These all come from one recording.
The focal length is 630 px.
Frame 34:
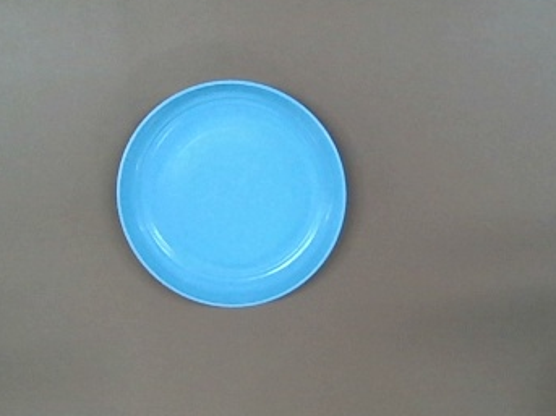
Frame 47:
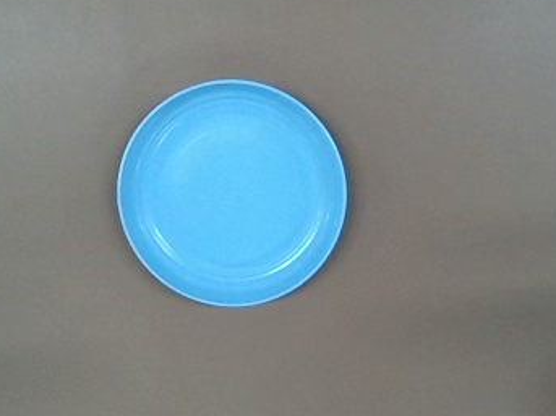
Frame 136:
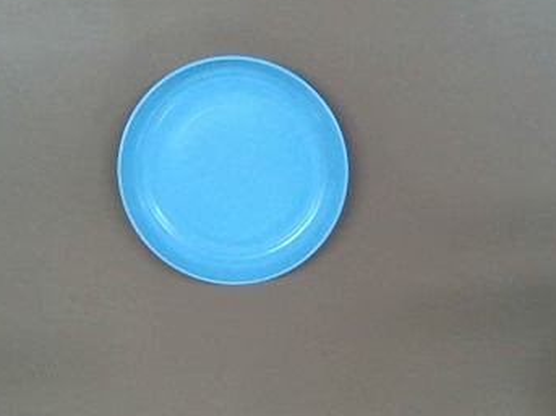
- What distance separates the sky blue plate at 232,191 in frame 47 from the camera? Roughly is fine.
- Roughly 56 cm.
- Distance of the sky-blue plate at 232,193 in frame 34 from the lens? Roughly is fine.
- Roughly 56 cm.
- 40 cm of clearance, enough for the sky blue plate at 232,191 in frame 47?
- Yes.
